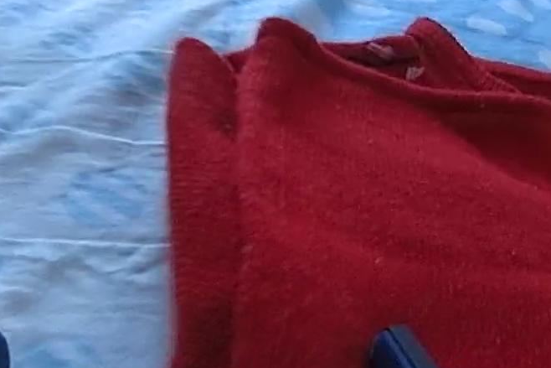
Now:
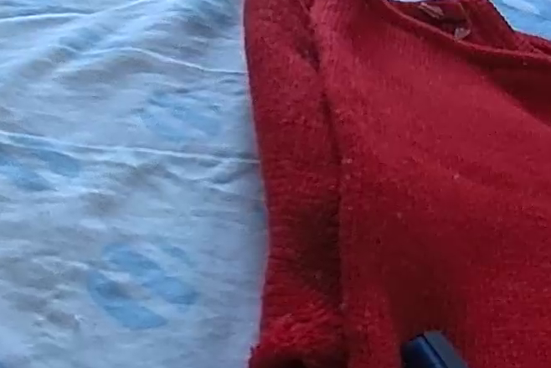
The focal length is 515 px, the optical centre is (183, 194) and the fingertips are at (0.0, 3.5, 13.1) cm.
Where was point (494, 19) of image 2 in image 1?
[451, 52]
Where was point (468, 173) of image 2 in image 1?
[397, 250]
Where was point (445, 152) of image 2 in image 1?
[371, 227]
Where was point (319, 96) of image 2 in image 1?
[230, 180]
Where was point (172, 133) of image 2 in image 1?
[93, 220]
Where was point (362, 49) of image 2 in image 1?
[290, 114]
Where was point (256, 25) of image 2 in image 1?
[176, 100]
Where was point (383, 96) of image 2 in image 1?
[306, 170]
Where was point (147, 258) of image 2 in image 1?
[60, 357]
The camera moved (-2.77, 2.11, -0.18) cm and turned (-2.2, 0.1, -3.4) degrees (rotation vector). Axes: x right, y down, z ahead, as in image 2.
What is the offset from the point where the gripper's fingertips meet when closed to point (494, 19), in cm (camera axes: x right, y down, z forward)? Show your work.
Same point in image 1: (451, 52)
Lens distortion: too large to triangulate
Depth by eye: about 23.3 cm
Right of the camera: about 17.1 cm
Down from the camera: about -9.6 cm
From the fingertips = (right, down, depth) - fingertips = (17.1, -9.6, 23.3) - (0.0, 3.5, 13.1) = (17.1, -13.1, 10.2) cm
Between the fingers? no
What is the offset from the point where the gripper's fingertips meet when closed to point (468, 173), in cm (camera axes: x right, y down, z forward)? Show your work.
Same point in image 1: (397, 250)
Lens distortion: too large to triangulate
Depth by eye: about 14.0 cm
Right of the camera: about 8.7 cm
Down from the camera: about -0.6 cm
From the fingertips = (right, down, depth) - fingertips = (8.7, -0.6, 14.0) - (0.0, 3.5, 13.1) = (8.7, -4.1, 0.9) cm
Between the fingers? no
